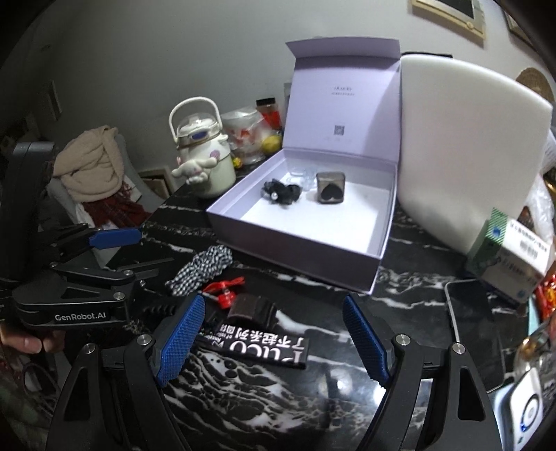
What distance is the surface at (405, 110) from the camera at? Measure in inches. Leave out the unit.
9.7
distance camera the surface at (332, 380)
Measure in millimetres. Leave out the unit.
154
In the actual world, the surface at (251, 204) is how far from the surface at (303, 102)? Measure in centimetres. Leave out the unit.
22.9
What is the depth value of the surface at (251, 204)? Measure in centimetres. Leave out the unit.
35.5
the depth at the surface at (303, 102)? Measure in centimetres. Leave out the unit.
35.8
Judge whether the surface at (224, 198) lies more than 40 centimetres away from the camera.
No
